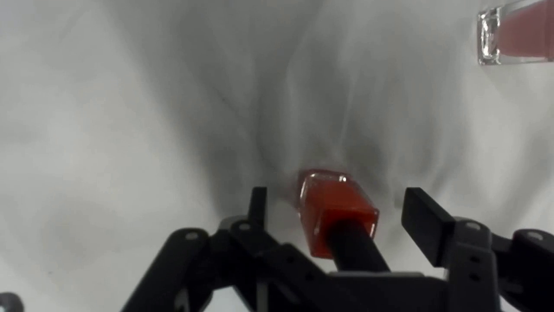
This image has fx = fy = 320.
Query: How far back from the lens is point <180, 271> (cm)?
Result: Approximately 9.4 centimetres
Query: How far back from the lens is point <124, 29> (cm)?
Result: Approximately 15.2 centimetres
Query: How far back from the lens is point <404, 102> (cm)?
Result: Approximately 16.7 centimetres
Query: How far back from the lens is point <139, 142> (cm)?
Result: Approximately 16.7 centimetres
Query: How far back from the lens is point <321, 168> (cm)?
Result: Approximately 17.5 centimetres
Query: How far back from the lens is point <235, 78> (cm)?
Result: Approximately 16.1 centimetres
